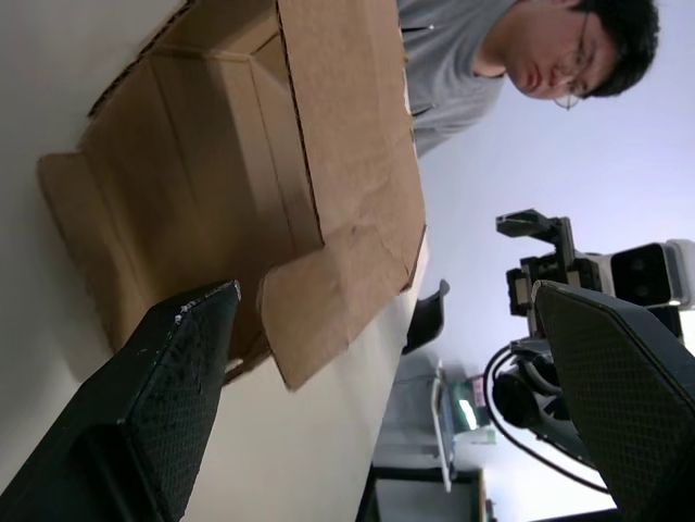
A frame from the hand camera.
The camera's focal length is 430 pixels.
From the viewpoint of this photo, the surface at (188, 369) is 70 millimeters away.
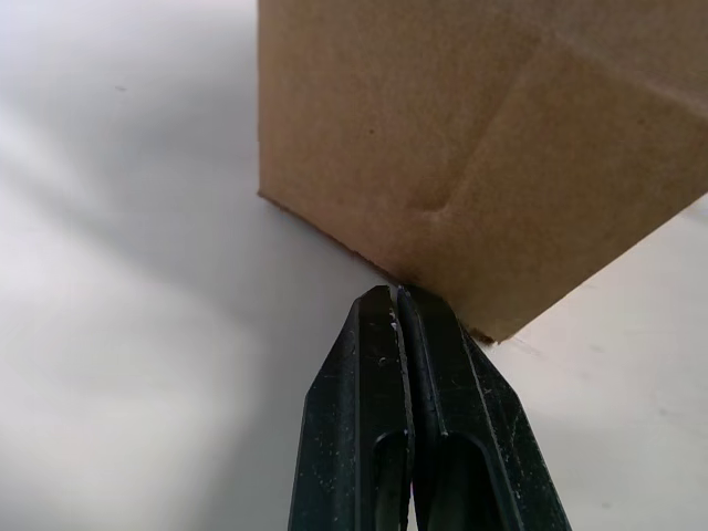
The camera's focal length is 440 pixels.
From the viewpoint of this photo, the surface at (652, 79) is 52 millimeters away.
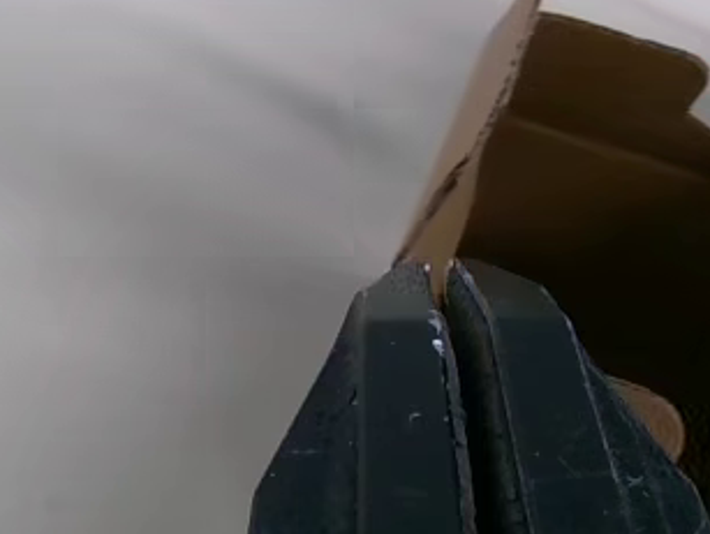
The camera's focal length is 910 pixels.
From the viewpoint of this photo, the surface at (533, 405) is 67 millimeters away.
